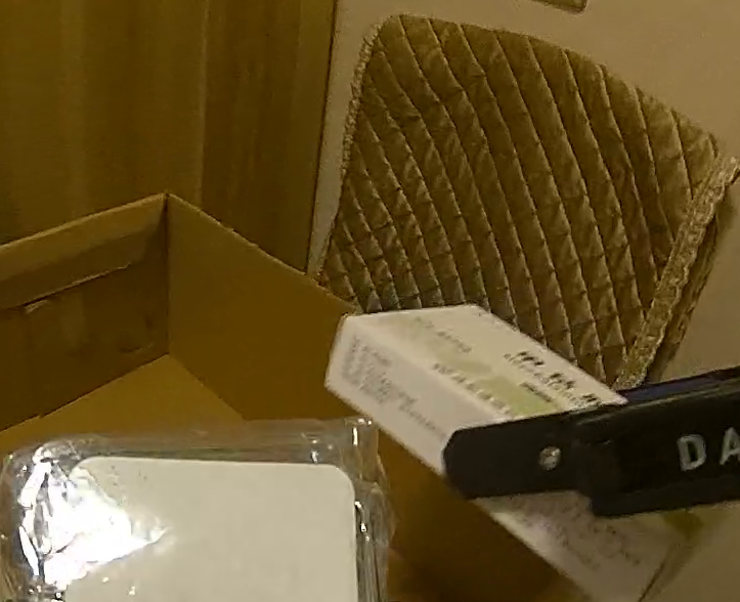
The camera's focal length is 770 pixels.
Find the depth of the spot at (x=19, y=283).
Answer:
That's 40.0 centimeters.
closer one? the spot at (x=153, y=319) / the spot at (x=523, y=370)
Answer:
Going with the spot at (x=523, y=370).
Report the depth value at the spot at (x=288, y=536).
Answer:
Somewhere near 12.7 centimeters.
